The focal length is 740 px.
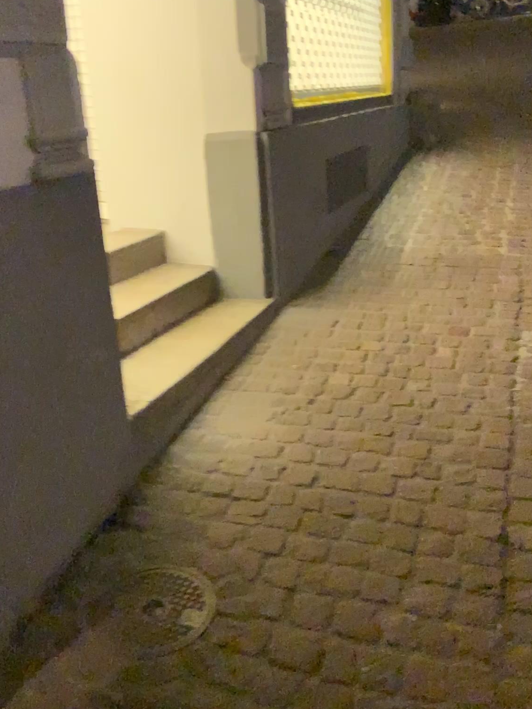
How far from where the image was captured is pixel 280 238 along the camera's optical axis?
3476 mm

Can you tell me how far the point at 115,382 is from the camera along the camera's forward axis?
6.94ft

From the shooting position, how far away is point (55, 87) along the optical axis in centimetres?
173

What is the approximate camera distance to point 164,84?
11.1ft

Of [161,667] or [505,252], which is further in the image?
[505,252]

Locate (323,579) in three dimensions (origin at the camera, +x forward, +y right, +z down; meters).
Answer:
(1.84, 0.14, 0.55)

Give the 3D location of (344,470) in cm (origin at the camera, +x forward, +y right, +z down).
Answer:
(227, 24, 35)

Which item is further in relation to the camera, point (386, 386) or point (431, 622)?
point (386, 386)

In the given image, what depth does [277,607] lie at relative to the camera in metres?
1.76

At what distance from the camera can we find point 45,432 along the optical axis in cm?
180

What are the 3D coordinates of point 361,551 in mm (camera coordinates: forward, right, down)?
(1931, 246, 508)

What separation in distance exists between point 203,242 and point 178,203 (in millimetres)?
231

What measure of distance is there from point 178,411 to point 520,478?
111 cm

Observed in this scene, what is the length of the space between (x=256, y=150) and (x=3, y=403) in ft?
6.55

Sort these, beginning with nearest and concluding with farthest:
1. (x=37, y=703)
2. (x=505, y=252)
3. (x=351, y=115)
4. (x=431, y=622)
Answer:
(x=37, y=703) < (x=431, y=622) < (x=505, y=252) < (x=351, y=115)

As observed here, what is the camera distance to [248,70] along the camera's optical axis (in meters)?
3.18

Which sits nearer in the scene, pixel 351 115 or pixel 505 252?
pixel 505 252

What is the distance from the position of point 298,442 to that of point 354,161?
2.71 meters

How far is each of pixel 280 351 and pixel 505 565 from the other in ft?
4.65

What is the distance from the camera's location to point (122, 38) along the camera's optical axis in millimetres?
3388

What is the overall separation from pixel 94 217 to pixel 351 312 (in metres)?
1.69

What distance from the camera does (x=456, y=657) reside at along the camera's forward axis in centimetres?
162

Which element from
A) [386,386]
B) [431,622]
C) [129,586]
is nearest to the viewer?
[431,622]
